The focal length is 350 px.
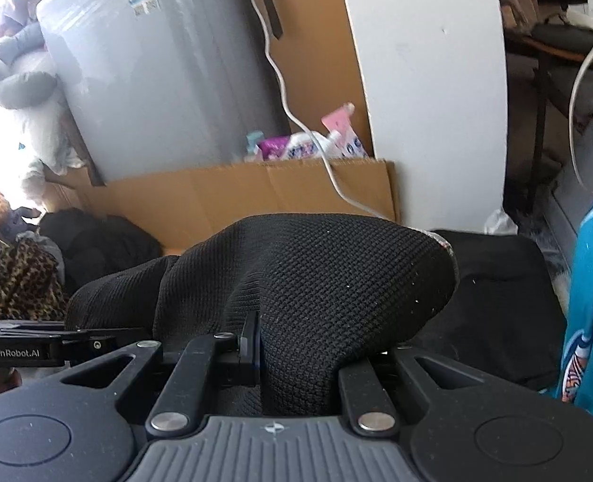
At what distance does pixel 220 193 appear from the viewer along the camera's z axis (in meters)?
0.754

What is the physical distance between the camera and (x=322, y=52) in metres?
0.784

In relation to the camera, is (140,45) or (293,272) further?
(140,45)

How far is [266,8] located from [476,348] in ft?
2.650

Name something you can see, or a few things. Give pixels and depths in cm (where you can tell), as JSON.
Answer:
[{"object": "white cable", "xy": [284, 93]}, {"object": "cardboard box", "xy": [251, 195], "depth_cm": 72.1}, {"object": "grey cylindrical appliance", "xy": [165, 56], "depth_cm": 63.4}]

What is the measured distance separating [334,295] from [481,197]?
0.590m

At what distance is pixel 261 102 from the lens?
0.860 meters

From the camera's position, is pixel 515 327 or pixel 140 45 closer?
pixel 515 327

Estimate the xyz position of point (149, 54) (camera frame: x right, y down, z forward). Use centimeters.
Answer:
(-31.0, -40.0, 63.2)

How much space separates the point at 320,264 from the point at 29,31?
113.9cm

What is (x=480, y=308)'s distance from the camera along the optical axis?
469mm

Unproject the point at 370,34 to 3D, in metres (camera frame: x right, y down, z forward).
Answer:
(0.115, -0.307, 0.457)

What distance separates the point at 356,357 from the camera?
0.282ft

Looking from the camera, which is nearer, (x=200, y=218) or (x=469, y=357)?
(x=469, y=357)

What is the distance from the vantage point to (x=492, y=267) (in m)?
0.512

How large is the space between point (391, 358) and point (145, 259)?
907mm

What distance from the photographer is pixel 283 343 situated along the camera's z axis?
0.091 metres

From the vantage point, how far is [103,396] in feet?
0.196
